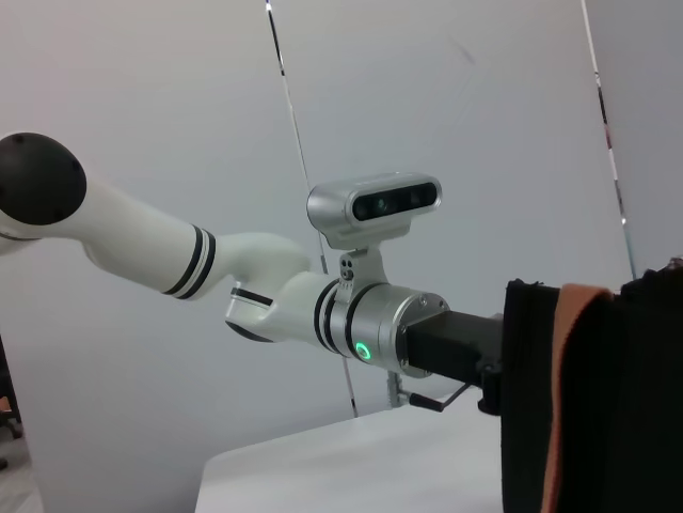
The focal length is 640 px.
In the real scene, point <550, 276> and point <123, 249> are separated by 0.563m, point to point.
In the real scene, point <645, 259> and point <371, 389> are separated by 0.384m, point to point.
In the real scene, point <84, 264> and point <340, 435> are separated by 0.365m, point to point.
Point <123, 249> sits 0.493m from the camera.
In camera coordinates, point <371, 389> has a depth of 0.827m.
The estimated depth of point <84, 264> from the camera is 0.777m.
